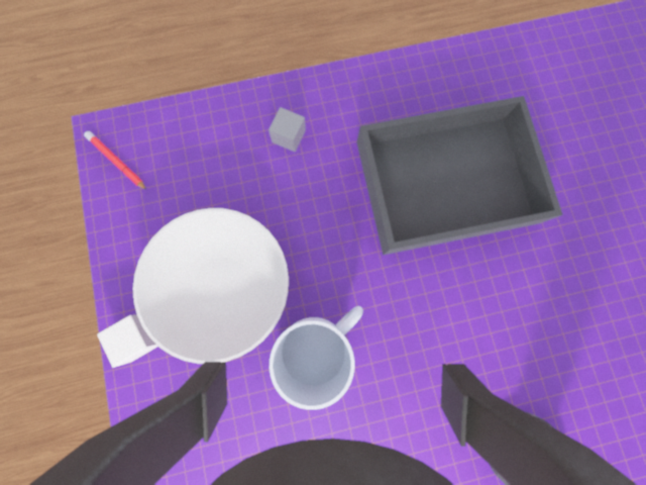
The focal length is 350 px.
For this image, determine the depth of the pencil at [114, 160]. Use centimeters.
48.9
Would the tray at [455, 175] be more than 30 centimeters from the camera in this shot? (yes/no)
yes
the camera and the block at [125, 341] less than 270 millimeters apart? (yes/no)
no
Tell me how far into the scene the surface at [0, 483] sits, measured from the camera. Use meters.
1.218
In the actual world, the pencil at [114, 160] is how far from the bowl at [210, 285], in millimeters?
222
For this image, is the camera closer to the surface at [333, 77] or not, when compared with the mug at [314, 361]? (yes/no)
no
